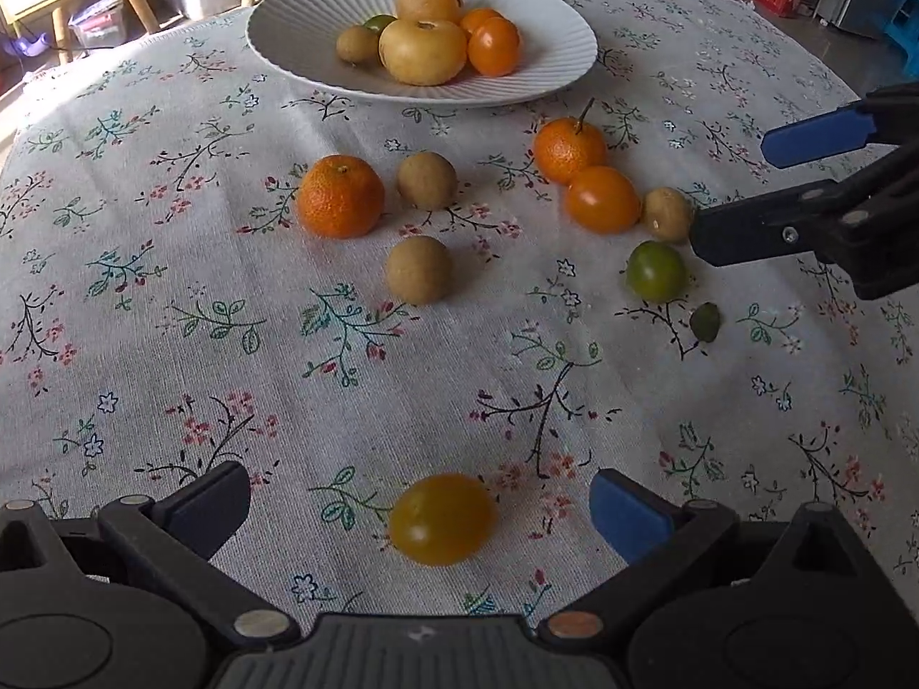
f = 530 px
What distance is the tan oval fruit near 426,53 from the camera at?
0.255 metres
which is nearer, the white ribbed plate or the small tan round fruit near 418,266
the small tan round fruit
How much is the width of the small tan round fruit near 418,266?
0.025 metres
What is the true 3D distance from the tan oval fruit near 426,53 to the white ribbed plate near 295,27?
0.091 metres
